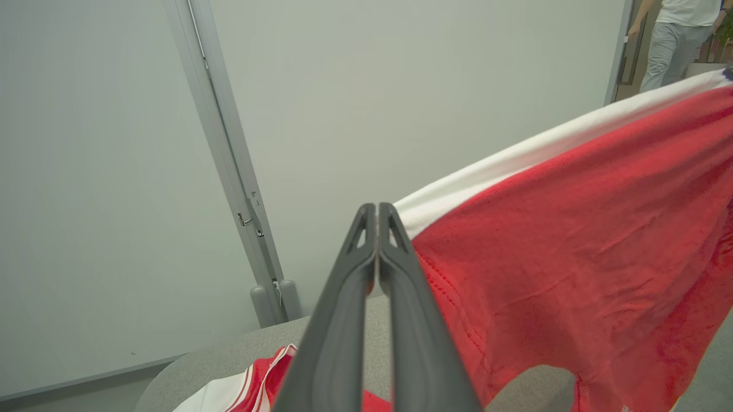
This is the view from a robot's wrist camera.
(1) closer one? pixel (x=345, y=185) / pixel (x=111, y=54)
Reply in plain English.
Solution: Of pixel (x=345, y=185) and pixel (x=111, y=54), the one in front from the camera's view is pixel (x=111, y=54).
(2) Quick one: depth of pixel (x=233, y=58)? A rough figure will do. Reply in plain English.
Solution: Pixel (x=233, y=58) has a depth from the camera of 47 cm.
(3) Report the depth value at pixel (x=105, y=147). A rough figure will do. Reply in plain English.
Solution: In camera coordinates, pixel (x=105, y=147) has a depth of 47 cm.
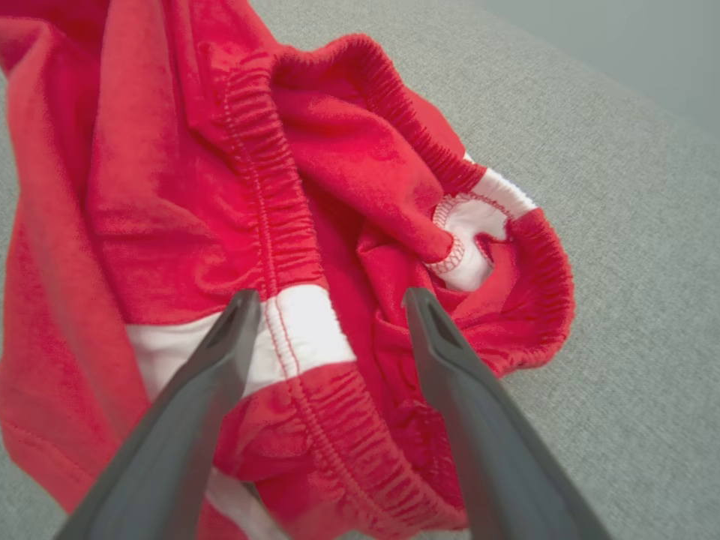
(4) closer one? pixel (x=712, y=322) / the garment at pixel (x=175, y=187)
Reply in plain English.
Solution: Of pixel (x=712, y=322) and the garment at pixel (x=175, y=187), the one in front from the camera's view is the garment at pixel (x=175, y=187).
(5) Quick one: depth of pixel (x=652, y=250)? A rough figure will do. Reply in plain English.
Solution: Pixel (x=652, y=250) has a depth from the camera of 19 cm.
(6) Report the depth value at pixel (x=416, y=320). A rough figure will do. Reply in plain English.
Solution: In camera coordinates, pixel (x=416, y=320) has a depth of 9 cm.
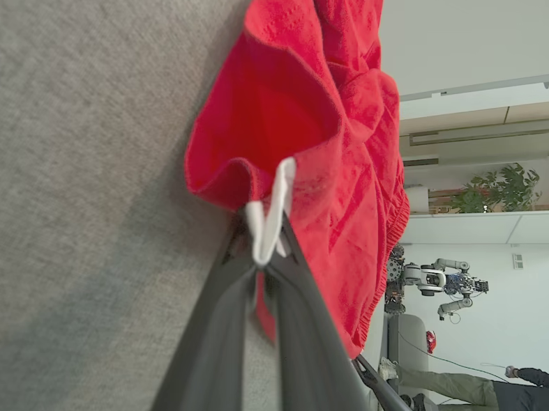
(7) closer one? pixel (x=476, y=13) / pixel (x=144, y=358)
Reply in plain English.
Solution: Of pixel (x=476, y=13) and pixel (x=144, y=358), the one in front from the camera's view is pixel (x=144, y=358).
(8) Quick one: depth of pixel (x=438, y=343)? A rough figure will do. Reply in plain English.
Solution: Pixel (x=438, y=343) has a depth from the camera of 316 cm.
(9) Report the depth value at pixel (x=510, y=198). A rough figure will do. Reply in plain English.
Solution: In camera coordinates, pixel (x=510, y=198) has a depth of 387 cm.
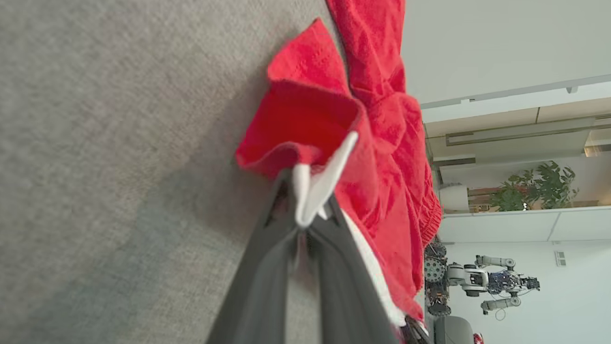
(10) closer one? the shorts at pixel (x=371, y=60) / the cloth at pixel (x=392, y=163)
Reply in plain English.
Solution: Of the shorts at pixel (x=371, y=60) and the cloth at pixel (x=392, y=163), the one in front from the camera's view is the shorts.
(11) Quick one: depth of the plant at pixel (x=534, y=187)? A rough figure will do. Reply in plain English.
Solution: The plant at pixel (x=534, y=187) has a depth from the camera of 385 cm.
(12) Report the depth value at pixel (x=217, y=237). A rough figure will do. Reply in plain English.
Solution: In camera coordinates, pixel (x=217, y=237) has a depth of 13 cm.
